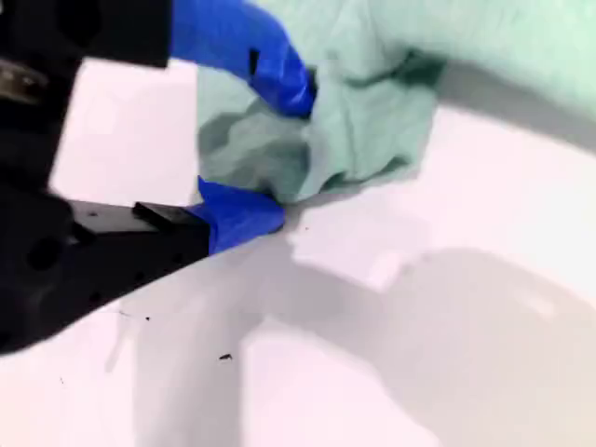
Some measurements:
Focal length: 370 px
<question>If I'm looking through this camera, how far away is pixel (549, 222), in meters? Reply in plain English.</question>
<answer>Measured from the camera, pixel (549, 222) is 0.085 m away.</answer>
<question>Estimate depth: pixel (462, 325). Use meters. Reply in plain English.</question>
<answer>The camera is separated from pixel (462, 325) by 0.093 m.</answer>
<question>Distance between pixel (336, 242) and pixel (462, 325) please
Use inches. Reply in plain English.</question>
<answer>In the real scene, pixel (336, 242) and pixel (462, 325) are separated by 1.7 in, point to point.</answer>
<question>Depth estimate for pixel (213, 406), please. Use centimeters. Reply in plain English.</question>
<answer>Pixel (213, 406) appears at a camera distance of 14.1 cm.</answer>
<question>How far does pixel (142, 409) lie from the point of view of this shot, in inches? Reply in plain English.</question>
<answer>The depth of pixel (142, 409) is 6.8 in.</answer>
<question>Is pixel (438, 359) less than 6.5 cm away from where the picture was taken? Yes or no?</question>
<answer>no</answer>
